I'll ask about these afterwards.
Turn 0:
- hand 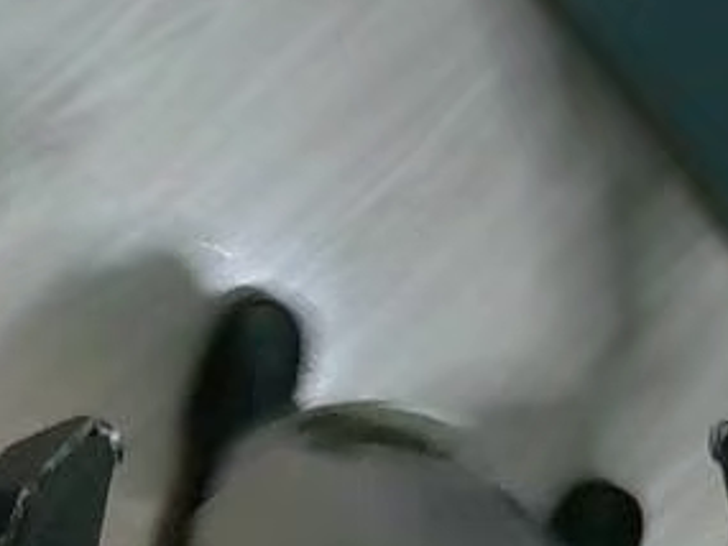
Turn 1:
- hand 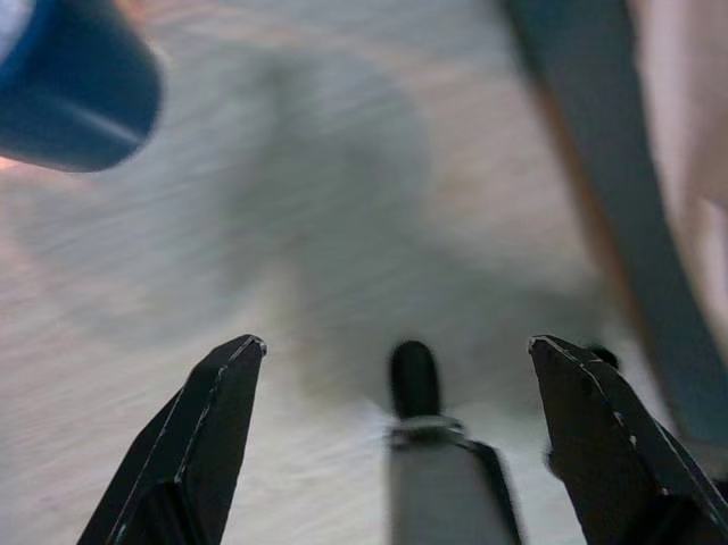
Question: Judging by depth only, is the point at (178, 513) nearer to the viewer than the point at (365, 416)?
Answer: yes

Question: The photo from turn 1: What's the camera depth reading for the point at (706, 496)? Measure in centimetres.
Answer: about 6.5 centimetres

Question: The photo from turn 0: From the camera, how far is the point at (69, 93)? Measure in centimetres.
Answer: about 60.6 centimetres

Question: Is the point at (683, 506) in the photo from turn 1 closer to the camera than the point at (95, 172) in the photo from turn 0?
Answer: yes

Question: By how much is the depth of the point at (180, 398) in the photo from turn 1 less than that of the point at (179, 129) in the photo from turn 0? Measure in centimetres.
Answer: 53.9 centimetres

